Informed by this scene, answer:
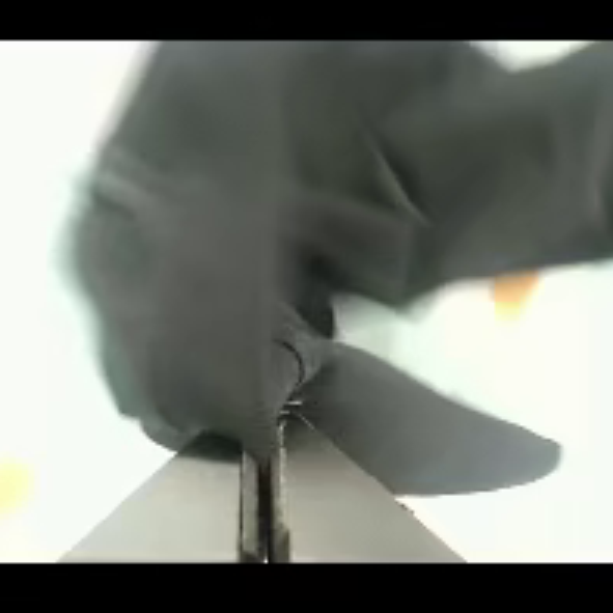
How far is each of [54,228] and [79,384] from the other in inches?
2.95

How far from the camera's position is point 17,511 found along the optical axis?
344 mm

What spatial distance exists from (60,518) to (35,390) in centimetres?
6.4

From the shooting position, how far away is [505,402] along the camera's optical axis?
48.4 centimetres

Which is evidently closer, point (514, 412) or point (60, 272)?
point (60, 272)

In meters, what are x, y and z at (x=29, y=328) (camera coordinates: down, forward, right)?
(0.010, 0.340, -0.128)

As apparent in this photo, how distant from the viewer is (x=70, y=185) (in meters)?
0.338

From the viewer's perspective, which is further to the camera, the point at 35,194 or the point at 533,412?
the point at 533,412

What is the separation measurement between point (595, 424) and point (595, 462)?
0.026 meters

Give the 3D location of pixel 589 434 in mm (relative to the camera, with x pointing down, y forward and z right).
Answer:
(88, 523, 194)

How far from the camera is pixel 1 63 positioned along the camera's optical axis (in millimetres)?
313

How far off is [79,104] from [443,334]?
9.72 inches

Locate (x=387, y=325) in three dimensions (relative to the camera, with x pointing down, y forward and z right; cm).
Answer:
(1.1, 43.5, 4.7)

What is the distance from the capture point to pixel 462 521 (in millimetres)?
469

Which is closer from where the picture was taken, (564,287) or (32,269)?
(32,269)

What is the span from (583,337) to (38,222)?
1.191 ft

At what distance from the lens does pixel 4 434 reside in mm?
340

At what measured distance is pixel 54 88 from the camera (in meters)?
0.326

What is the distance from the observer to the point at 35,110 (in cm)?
32.5

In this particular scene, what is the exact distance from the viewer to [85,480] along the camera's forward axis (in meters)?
0.359

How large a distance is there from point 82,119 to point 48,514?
0.613 ft
